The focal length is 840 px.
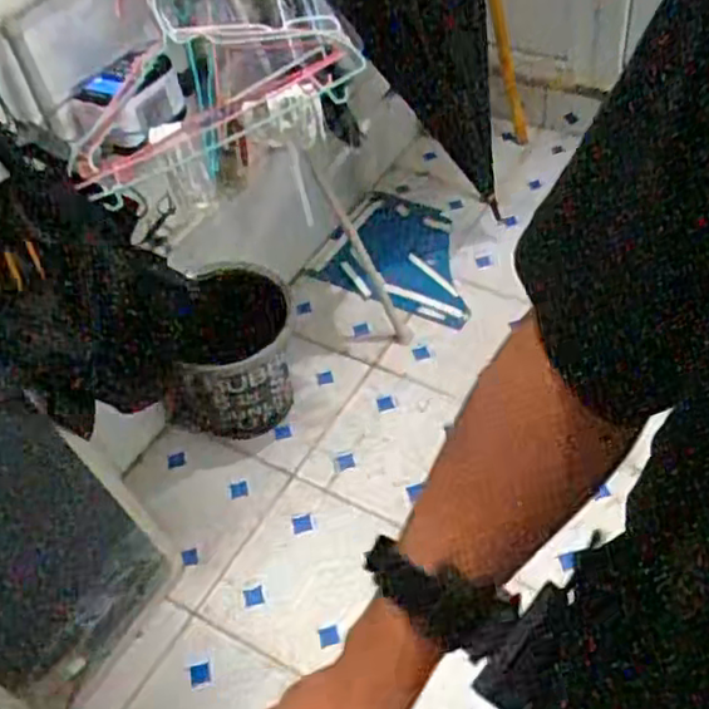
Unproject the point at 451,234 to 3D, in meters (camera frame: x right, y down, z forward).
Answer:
(0.221, -0.275, 1.896)

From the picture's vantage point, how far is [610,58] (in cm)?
211.3

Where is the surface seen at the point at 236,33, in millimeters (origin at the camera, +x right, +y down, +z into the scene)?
(-155, -424, 1106)

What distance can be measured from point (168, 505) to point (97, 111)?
0.69 meters

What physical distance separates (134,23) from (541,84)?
3.787 feet

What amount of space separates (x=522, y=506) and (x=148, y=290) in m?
0.96

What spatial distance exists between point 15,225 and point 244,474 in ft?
2.10

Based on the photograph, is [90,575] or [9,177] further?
[90,575]

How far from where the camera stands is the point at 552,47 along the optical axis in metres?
1.93

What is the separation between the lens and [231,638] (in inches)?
54.63

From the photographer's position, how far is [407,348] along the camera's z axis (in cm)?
172.2

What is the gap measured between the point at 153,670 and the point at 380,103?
40.25 inches

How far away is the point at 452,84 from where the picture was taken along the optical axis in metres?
1.76

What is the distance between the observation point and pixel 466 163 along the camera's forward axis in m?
1.98

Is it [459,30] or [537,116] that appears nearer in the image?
[459,30]

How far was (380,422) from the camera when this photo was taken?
1.64 metres

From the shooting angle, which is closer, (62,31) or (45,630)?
(62,31)

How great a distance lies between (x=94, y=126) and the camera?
3.907 feet

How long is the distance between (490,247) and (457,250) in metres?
0.07

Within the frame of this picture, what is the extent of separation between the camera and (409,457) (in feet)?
5.20

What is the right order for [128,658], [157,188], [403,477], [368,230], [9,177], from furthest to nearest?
1. [368,230]
2. [403,477]
3. [128,658]
4. [157,188]
5. [9,177]

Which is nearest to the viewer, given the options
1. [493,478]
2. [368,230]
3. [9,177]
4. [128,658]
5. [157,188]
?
[493,478]

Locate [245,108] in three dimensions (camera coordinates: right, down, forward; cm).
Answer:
(-14.7, -33.5, 114.2)
